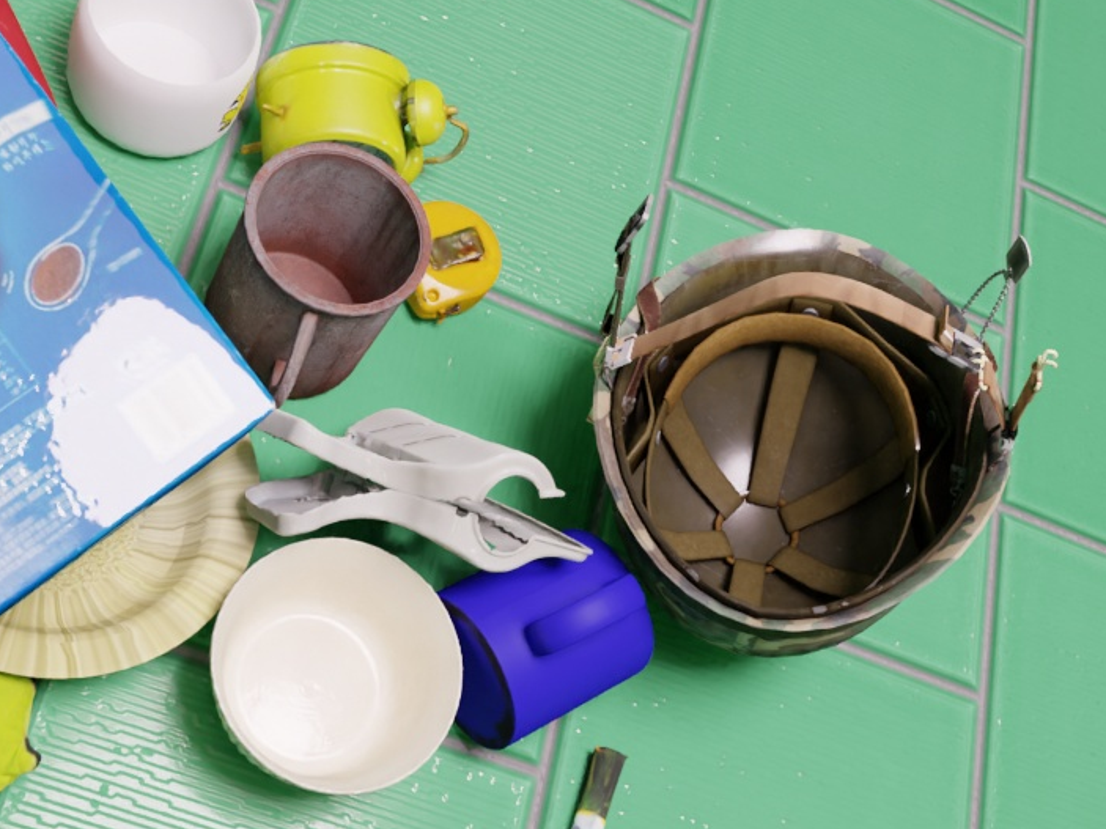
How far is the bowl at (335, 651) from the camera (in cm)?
66.0
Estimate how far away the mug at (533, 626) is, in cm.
67.8
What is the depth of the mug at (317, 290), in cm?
70.1
